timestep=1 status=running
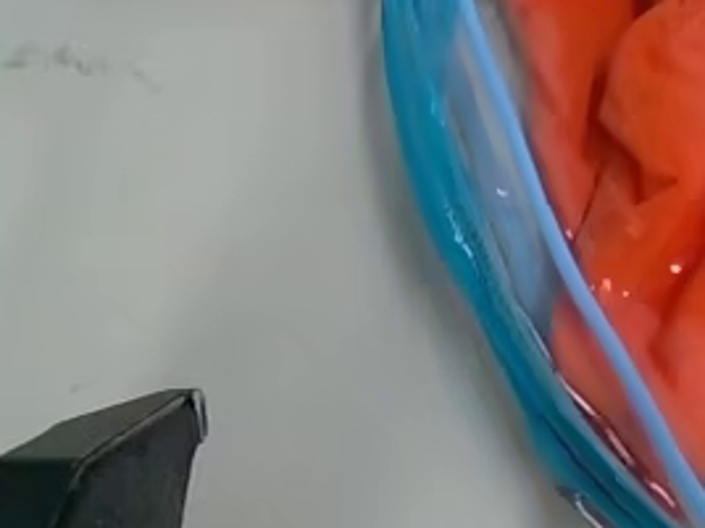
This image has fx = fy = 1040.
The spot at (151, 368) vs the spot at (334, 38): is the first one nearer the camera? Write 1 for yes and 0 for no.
1
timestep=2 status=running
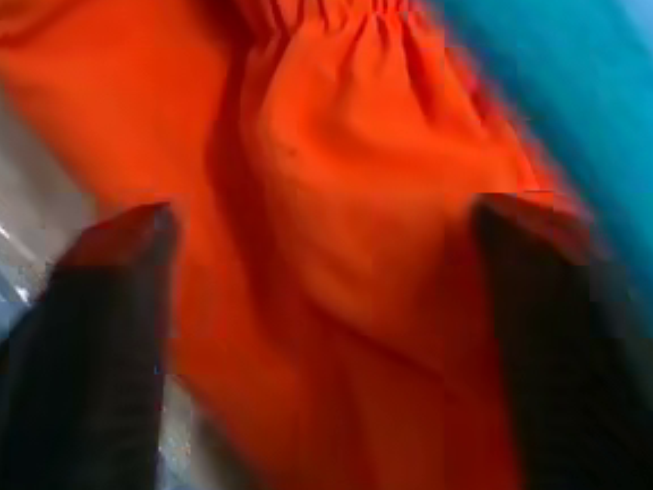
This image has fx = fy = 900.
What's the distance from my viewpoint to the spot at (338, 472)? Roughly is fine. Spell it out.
ninety-eight millimetres
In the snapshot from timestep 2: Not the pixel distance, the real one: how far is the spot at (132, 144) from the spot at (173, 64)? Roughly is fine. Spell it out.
twelve millimetres
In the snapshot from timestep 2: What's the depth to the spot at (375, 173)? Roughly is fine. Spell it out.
one hundred millimetres
